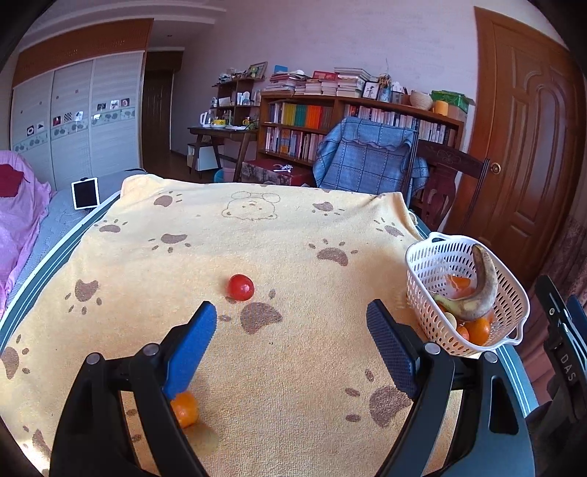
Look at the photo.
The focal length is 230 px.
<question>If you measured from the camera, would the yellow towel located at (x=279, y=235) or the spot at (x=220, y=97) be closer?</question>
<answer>I'd say the yellow towel located at (x=279, y=235).</answer>
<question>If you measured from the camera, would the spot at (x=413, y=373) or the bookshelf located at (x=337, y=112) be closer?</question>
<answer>I'd say the spot at (x=413, y=373).</answer>
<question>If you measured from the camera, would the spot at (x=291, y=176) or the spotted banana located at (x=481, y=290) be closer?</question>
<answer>I'd say the spotted banana located at (x=481, y=290).</answer>
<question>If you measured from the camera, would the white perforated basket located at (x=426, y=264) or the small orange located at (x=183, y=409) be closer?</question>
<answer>I'd say the small orange.</answer>
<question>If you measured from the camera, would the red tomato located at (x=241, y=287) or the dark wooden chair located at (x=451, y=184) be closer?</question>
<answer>I'd say the red tomato.</answer>
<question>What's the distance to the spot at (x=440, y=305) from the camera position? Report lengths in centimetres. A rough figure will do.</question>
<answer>Somewhere near 21 cm.</answer>
